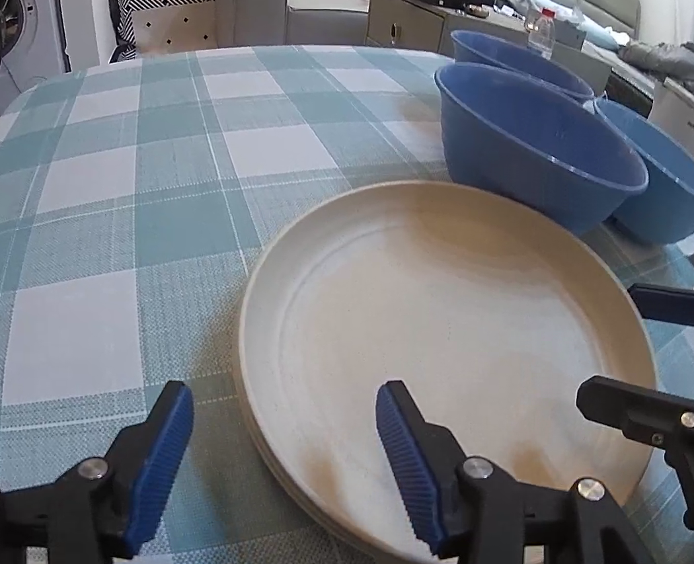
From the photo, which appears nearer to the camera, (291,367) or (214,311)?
(291,367)

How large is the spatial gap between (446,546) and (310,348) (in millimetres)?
117

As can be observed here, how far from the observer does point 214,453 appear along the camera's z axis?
0.486 ft

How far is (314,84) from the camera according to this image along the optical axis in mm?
414

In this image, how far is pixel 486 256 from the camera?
0.753ft

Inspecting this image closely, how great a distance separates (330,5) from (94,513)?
1.59 m

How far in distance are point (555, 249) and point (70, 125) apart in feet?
1.37

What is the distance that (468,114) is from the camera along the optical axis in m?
0.21

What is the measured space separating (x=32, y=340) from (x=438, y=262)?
0.22 m

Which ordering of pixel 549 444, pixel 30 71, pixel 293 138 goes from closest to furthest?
pixel 549 444 < pixel 293 138 < pixel 30 71

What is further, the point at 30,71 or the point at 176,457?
the point at 30,71

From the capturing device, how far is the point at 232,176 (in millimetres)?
273

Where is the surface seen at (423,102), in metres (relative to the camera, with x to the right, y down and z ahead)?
(0.092, -0.203, 0.426)

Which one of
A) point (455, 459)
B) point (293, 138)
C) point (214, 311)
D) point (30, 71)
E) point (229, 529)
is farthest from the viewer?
point (30, 71)

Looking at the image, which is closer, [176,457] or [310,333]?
[176,457]

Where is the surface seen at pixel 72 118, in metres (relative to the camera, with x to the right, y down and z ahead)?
(-0.268, -0.167, 0.312)

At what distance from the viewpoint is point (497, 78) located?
29.5 centimetres

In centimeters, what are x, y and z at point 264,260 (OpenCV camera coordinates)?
(-3.6, -1.0, 17.3)

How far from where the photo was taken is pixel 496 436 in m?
0.16

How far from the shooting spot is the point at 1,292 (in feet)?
0.57

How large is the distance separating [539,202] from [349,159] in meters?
0.15

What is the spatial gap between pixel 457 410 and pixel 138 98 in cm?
40.5

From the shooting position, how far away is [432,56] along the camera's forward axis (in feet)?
1.91
